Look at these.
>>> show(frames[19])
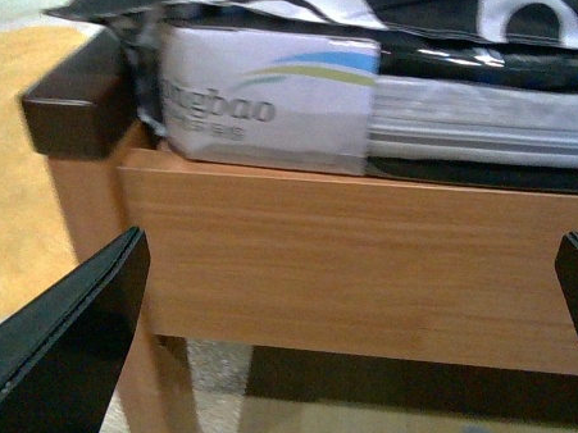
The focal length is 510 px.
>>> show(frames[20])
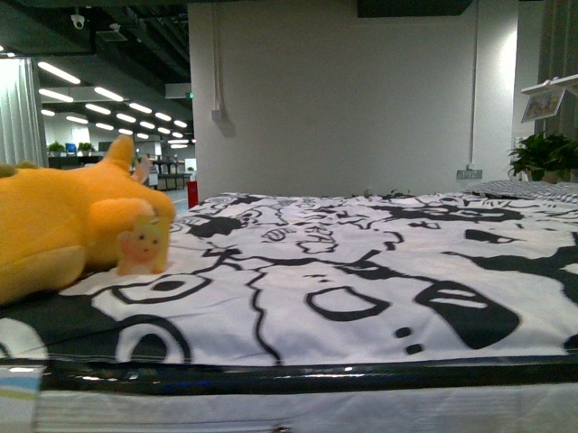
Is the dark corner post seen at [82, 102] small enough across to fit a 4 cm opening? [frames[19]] No.
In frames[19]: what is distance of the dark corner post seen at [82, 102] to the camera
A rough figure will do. 25 cm.
